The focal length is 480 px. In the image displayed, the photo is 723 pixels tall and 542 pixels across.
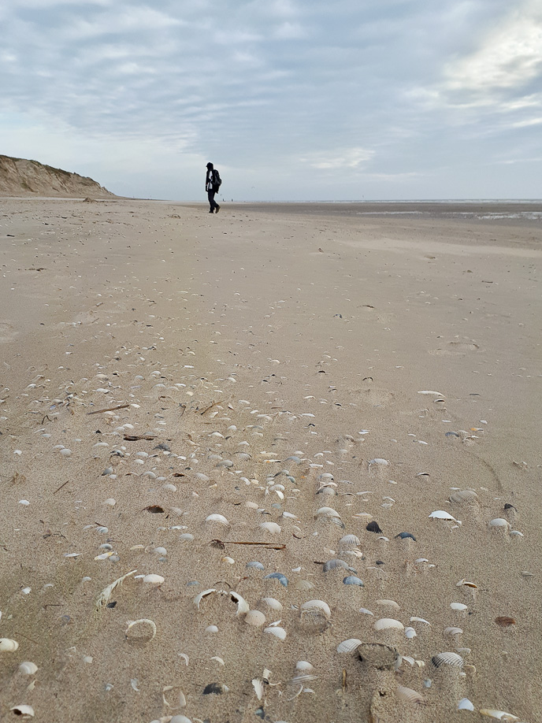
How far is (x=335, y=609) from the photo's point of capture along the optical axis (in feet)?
7.05

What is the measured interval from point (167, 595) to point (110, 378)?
8.44ft

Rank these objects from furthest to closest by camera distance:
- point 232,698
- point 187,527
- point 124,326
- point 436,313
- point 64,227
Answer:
point 64,227 > point 436,313 > point 124,326 > point 187,527 > point 232,698

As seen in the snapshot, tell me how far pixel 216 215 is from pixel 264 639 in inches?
716

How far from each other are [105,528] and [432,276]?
871 centimetres

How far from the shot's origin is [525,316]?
7275 mm

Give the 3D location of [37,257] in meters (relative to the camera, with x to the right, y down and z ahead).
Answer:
(-4.16, -1.85, 8.34)

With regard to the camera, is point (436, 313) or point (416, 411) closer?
point (416, 411)

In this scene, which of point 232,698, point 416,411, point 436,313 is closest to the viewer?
point 232,698

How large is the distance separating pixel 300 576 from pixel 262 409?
70.5 inches

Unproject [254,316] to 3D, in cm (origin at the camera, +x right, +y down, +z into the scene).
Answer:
(-23, -62, 652)

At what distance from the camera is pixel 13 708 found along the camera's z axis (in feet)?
5.54

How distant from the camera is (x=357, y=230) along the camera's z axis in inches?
665

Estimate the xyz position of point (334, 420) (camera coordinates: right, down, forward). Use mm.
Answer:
(513, 475, 3896)

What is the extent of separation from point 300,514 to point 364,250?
10368 millimetres

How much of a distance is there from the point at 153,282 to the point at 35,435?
4.62m

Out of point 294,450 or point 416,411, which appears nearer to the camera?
point 294,450

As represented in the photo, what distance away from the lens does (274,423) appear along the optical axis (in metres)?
3.79

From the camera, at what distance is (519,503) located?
9.45ft

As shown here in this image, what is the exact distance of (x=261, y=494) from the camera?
2.92m

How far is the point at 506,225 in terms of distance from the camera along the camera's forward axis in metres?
23.3

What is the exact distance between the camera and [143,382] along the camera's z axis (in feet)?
14.3

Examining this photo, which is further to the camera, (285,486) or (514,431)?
(514,431)
